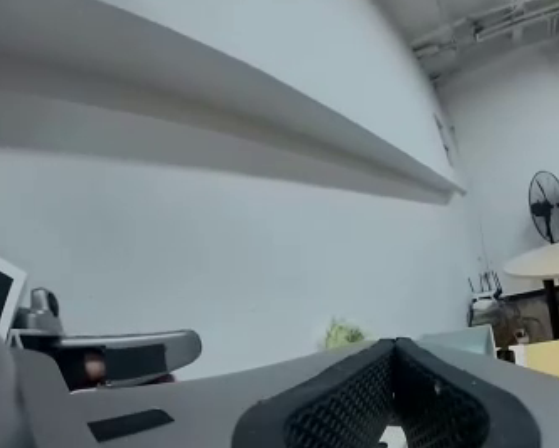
Seen from the camera, the spot at pixel column 440, row 260 lies at a depth of fifty-seven inches.
Seen from the camera, the spot at pixel column 303, row 20 lies at a depth of twenty-five inches.
Seen from the camera, the spot at pixel column 432, row 136 lies at a depth of sixty-one inches.
Seen from the camera, the spot at pixel column 430, row 108 lies at a depth of seventy-two inches.
Seen from the camera, the spot at pixel column 239, row 151 lies at a depth of twenty-four inches.
Seen from the camera, the spot at pixel column 289, row 334 lies at a depth of twenty-three inches.
Looking through the camera, the spot at pixel column 344, row 314 is about twenty-eight inches away.
The estimated distance from the spot at pixel column 440, row 260 to the spot at pixel column 239, row 151 is fifty-eight inches.
